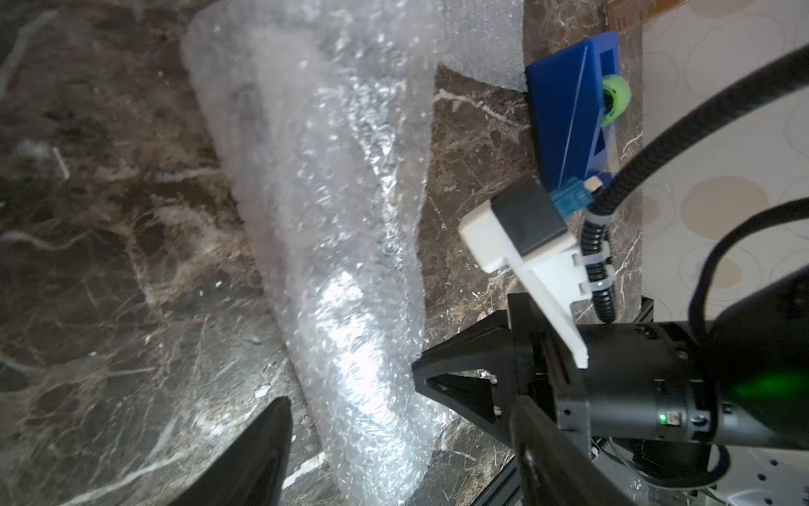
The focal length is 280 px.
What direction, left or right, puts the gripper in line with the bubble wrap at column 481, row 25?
right

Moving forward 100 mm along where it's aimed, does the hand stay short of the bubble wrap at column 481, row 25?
yes

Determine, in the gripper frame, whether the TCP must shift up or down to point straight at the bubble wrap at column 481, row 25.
up

